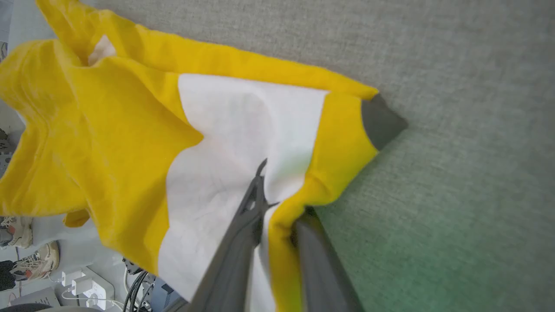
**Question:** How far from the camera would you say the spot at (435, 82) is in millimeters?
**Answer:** 71

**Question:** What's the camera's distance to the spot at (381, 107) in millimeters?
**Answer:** 74

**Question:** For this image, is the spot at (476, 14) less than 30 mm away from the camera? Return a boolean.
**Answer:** False

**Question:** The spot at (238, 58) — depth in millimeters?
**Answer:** 95

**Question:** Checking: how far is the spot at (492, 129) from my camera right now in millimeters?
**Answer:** 66

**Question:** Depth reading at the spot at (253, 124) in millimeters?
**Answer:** 88

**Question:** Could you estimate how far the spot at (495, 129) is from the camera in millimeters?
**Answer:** 66

